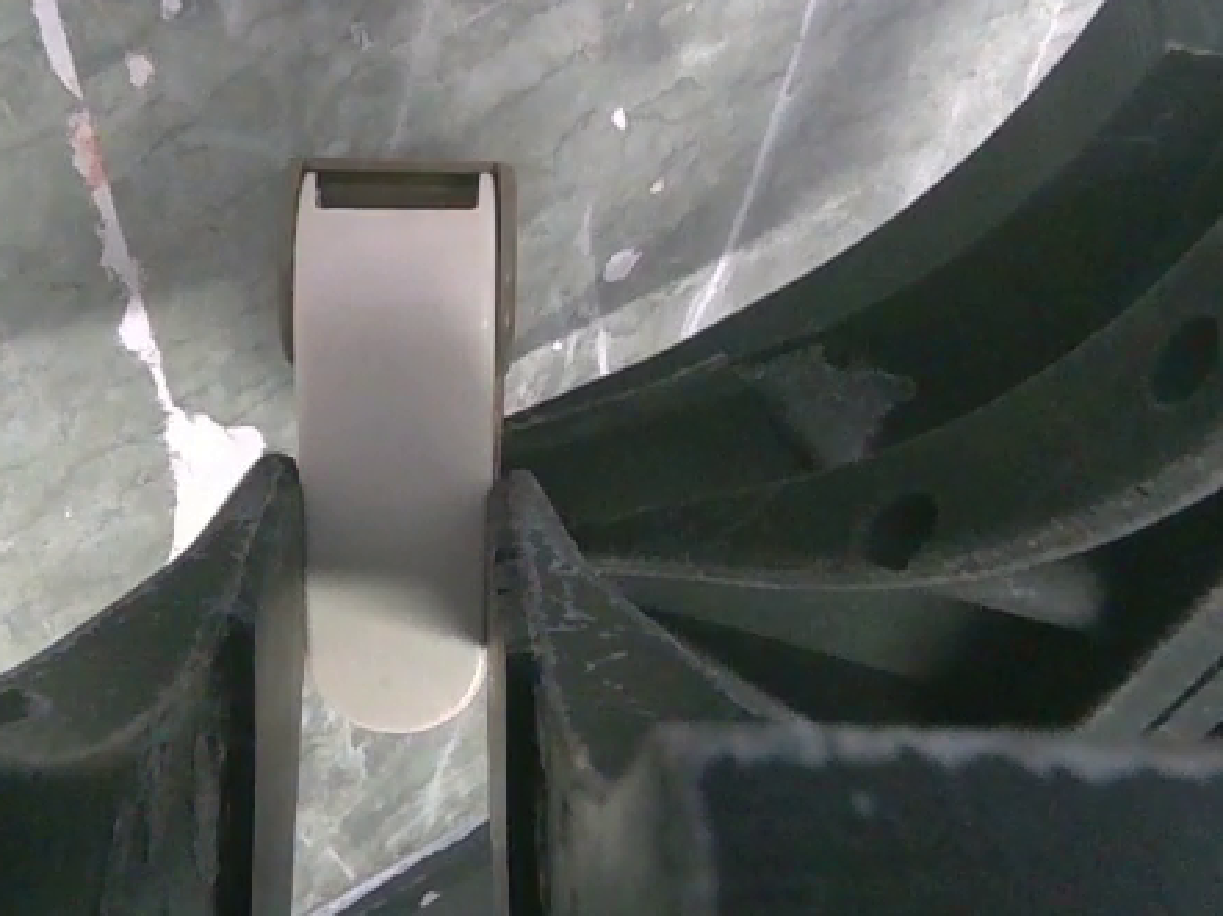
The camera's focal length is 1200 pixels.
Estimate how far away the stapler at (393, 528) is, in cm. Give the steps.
Physical size ≈ 6.6 cm
Opposite edges: (387, 731), (405, 167)
Size in pixels = √((405 − 387)² + (731 − 167)²) = 564 px
Distance from the camera = focal length × physical size ÷ size in pixels = 1200 × 6.6 ÷ 564 = 14.0 cm
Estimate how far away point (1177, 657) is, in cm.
10.8
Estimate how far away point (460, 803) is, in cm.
27.4
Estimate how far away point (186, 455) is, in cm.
18.4
